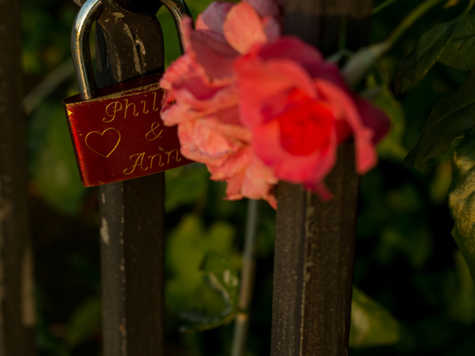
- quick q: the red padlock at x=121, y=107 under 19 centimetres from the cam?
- No
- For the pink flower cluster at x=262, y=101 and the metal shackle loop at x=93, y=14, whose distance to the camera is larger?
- The metal shackle loop
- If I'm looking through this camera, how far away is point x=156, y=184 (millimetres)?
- Roughly 408 millimetres
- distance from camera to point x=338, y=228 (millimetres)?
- Roughly 321 millimetres
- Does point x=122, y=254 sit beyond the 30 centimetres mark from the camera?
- Yes
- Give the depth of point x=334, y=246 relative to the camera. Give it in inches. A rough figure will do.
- Roughly 13 inches
